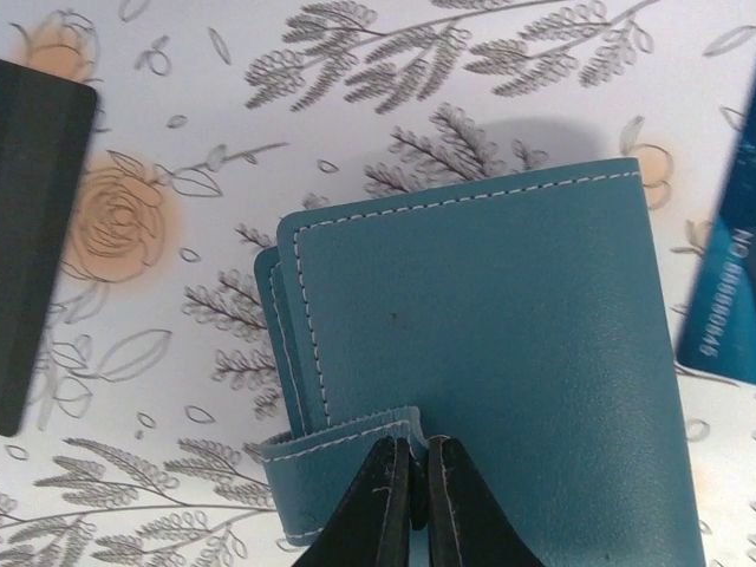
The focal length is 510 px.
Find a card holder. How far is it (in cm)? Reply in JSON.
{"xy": [462, 298], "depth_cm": 9.7}
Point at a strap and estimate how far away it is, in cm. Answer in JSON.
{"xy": [313, 463], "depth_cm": 10.1}
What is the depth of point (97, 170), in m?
0.116
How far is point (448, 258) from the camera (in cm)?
9.7
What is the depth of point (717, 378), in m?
0.109
